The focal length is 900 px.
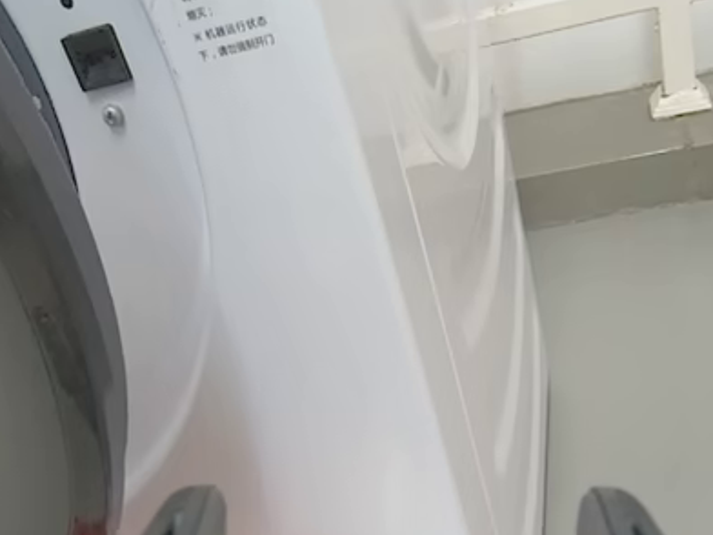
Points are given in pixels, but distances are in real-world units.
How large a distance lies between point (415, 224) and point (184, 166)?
0.101 m

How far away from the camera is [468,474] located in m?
0.439

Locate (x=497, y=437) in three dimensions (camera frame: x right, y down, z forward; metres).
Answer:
(0.083, 0.100, 0.522)

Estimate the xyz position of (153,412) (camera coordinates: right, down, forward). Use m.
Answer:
(-0.099, 0.071, 0.437)

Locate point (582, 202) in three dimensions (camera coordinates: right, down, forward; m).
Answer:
(0.268, -0.076, 1.076)

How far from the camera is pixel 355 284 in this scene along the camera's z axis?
1.187 feet

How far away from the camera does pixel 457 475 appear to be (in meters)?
0.414

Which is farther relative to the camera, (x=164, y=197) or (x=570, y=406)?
(x=570, y=406)

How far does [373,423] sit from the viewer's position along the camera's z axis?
0.396 metres

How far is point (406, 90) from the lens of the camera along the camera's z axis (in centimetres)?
41.5

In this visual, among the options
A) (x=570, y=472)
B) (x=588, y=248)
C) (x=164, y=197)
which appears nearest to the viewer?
(x=164, y=197)

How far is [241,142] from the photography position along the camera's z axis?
34.2cm

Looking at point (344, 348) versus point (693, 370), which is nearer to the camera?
point (344, 348)

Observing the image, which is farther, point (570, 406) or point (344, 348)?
point (570, 406)

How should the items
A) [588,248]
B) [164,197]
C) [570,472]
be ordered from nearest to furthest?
[164,197] < [570,472] < [588,248]

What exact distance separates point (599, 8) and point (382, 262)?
81.0 centimetres

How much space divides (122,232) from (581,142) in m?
0.801

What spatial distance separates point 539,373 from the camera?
0.733m

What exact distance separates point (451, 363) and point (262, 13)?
188 millimetres

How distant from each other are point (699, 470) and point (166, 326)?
0.467 meters

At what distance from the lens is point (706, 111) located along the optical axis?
1.084 metres

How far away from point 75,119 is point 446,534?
25.0 centimetres

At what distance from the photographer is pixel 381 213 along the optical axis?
0.349 meters
